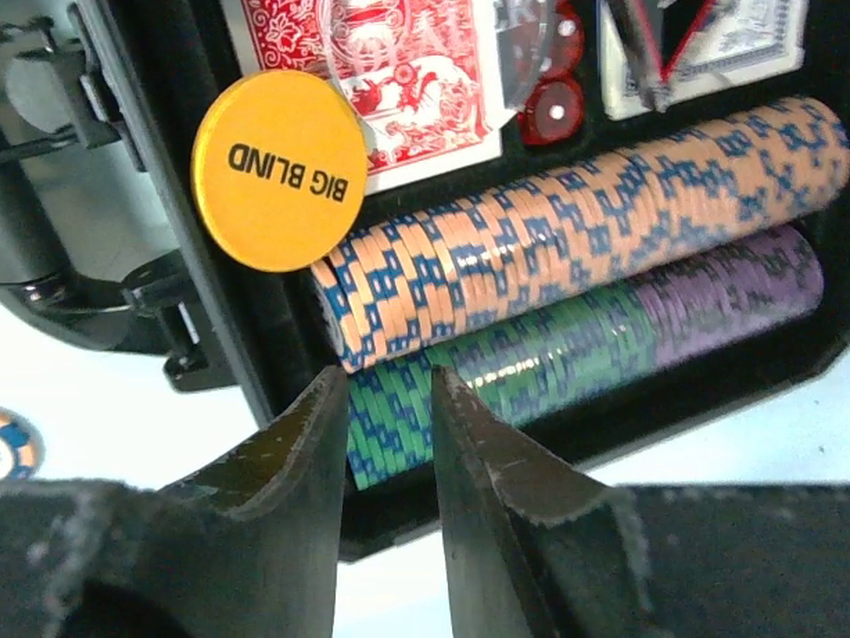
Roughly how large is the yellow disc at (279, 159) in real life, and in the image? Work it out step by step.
Actual span ≈ 4.7 cm
Endpoints: (279, 71), (279, 271)
Span in pixels = 271 − 71 = 200 px
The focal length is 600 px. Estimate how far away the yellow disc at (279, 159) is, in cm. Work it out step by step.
Depth = focal length × actual span ÷ span in pixels = 600 × 4.7 ÷ 200 = 14.1 cm
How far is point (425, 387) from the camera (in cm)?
18.7
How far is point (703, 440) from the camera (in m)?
0.311
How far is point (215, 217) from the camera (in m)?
0.135
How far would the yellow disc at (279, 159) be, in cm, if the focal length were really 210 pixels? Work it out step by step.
Depth = focal length × actual span ÷ span in pixels = 210 × 4.7 ÷ 200 = 4.9 cm
